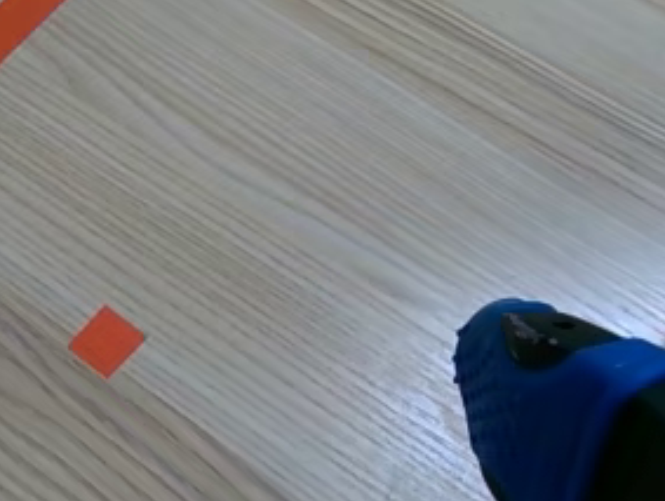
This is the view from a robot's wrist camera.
which is deeper the spot at 121,154 or the spot at 151,464
A. the spot at 121,154
B. the spot at 151,464
A
Find the distance between the spot at 121,154 and the spot at 247,457.
A. 0.124 metres
B. 0.555 metres
C. 0.262 metres
A
what depth is the spot at 123,488 at
A. 0.288 metres
B. 0.575 metres
C. 0.145 metres
A
I need to know if the spot at 579,50 is closer than 0.29 metres to the camera.
A. No
B. Yes
A
distance camera the spot at 247,457
A. 0.083 metres
B. 0.298 metres
C. 0.157 metres
B
Depth ordering question: the spot at 583,375 in front of the spot at 290,379 relative to the camera?
A. No
B. Yes
B
Q: distance between the spot at 151,464 and the spot at 579,50?
A. 0.235 metres
B. 0.333 metres
A
